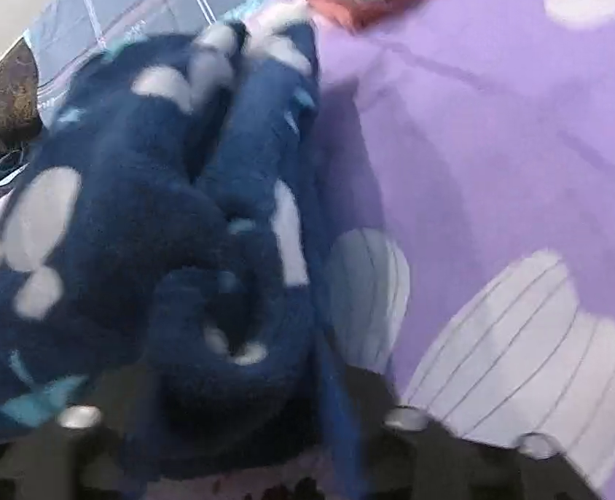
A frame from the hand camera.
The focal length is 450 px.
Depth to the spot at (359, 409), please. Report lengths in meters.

0.080 meters

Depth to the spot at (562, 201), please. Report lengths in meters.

0.141 meters

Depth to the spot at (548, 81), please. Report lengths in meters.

0.169 meters

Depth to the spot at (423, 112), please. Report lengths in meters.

0.217 meters

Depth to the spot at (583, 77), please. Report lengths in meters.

0.155 meters

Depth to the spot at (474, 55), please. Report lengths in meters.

0.214 meters

